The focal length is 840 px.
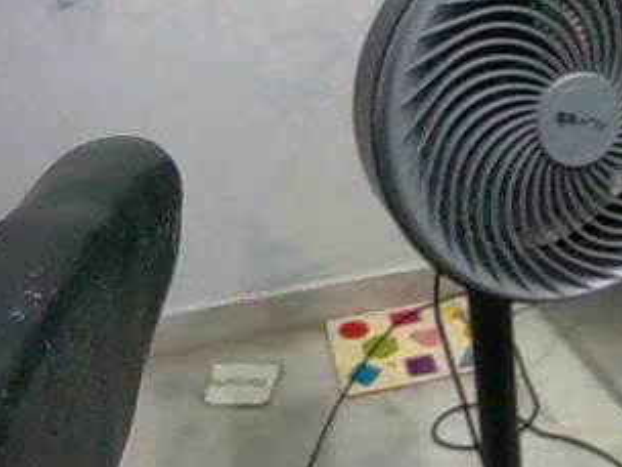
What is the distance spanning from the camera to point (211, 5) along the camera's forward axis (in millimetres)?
1173

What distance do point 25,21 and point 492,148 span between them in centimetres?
85.0

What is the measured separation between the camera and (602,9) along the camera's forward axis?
509 mm

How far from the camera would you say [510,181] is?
521mm

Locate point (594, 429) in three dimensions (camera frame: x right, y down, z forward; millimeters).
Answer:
(383, 263, 1126)

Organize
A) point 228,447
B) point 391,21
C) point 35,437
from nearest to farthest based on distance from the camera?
point 35,437
point 391,21
point 228,447

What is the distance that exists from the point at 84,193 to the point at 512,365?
2.262 ft

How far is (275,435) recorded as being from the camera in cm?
121.1

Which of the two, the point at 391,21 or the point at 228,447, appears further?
the point at 228,447

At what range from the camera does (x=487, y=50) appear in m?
0.500

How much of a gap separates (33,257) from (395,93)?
17.06 inches

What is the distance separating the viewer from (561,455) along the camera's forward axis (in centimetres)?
109.7

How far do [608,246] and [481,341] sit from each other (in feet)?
0.606

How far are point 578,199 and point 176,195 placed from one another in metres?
0.478

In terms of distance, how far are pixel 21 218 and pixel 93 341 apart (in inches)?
0.51

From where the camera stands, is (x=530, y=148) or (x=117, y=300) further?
(x=530, y=148)

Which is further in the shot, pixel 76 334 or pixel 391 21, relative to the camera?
pixel 391 21

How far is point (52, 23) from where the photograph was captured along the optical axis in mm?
1161

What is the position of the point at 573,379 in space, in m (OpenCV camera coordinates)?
(0.382, 0.212, 1.207)

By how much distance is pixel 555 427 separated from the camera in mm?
1140

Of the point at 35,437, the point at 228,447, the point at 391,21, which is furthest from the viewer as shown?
the point at 228,447

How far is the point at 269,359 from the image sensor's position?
134.6cm

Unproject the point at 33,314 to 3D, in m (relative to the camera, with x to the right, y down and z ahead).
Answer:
(-0.021, 0.006, 0.066)
